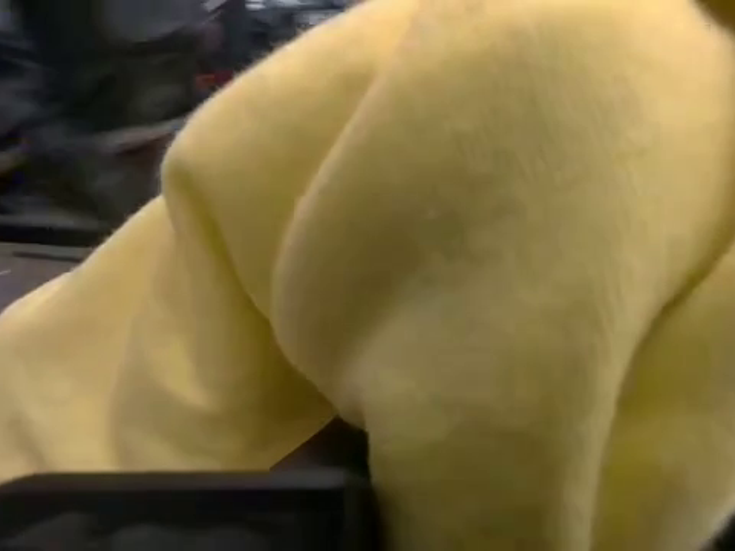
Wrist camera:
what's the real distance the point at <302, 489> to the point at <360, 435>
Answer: 31 mm
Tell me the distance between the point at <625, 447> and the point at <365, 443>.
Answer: 32 mm
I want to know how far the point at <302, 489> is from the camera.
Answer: 35 mm
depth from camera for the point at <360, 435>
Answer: 66 mm
